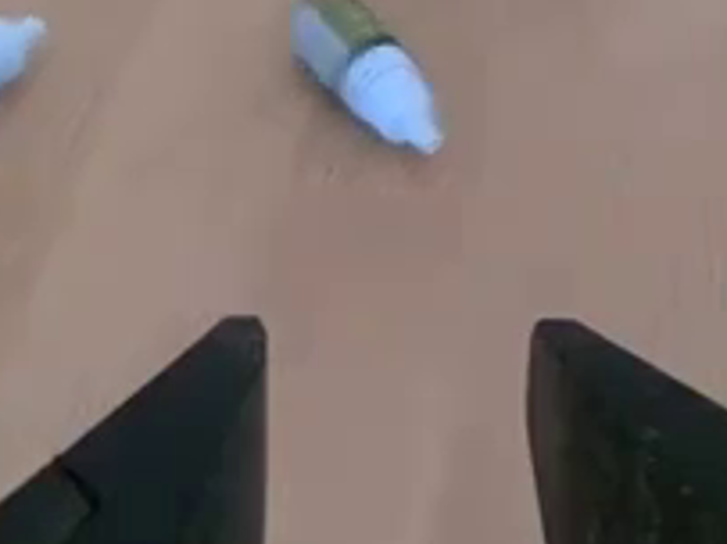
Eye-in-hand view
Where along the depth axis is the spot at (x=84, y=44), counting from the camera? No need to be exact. 11 inches
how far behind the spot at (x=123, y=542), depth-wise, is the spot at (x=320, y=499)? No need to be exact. 6 inches
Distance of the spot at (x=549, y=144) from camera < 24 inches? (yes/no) yes
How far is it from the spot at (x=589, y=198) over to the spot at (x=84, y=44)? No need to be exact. 5 inches
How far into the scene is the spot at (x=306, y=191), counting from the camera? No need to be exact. 10 inches
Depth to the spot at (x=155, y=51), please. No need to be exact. 11 inches
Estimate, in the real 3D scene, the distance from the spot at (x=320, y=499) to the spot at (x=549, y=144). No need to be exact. 4 inches
